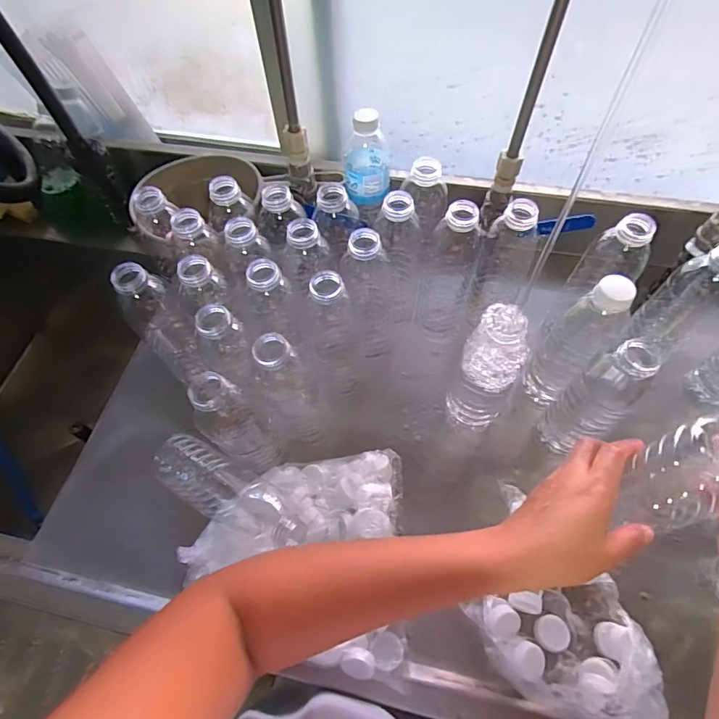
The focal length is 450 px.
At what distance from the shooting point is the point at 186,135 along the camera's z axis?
813 millimetres

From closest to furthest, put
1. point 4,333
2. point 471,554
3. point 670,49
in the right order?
point 471,554 < point 670,49 < point 4,333

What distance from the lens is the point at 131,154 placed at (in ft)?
2.282

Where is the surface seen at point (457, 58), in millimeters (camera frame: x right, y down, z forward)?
(129, -396, 589)

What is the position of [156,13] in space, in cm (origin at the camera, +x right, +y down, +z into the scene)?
(-30.7, -52.4, 68.0)

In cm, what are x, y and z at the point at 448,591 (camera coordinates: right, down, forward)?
(6.2, 16.3, 31.4)

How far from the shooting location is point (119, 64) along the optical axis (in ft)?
2.325

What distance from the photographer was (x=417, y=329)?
2.073 feet

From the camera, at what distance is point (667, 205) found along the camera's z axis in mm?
593

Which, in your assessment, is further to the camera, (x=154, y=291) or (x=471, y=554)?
(x=154, y=291)

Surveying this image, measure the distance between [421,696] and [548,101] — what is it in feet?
2.334

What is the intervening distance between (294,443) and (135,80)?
25.86 inches

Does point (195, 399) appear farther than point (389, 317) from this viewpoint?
No

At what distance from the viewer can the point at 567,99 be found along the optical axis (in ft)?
1.935

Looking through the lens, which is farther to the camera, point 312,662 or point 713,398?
point 713,398

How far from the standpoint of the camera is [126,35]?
2.255 feet

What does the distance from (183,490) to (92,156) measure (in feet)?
1.530

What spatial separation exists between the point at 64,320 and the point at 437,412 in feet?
3.008

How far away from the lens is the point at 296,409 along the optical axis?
21.00 inches

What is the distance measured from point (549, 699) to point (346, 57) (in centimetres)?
78.2

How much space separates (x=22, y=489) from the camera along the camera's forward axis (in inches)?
40.35

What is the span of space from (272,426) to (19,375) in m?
0.830

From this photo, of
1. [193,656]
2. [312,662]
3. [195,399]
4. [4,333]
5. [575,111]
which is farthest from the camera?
[4,333]
